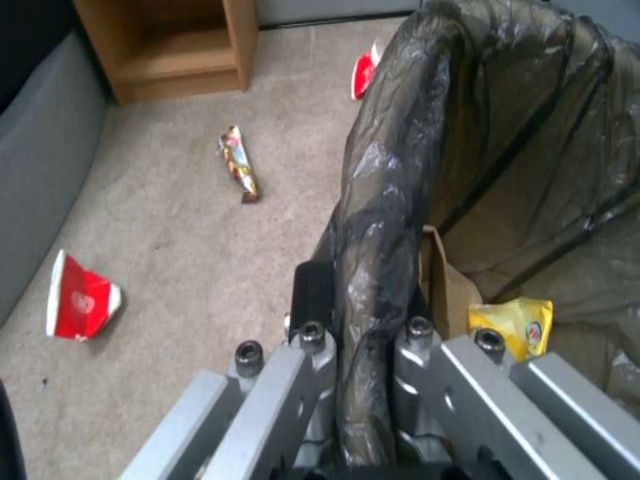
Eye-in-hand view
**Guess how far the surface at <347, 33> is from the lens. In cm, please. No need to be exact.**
110 cm.

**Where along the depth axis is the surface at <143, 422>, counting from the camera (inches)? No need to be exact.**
20 in.

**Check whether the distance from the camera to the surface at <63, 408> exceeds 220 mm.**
Yes.

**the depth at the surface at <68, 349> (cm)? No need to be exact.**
59 cm.

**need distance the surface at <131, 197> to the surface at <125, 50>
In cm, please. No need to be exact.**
45 cm.

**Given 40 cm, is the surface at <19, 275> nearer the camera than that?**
No.

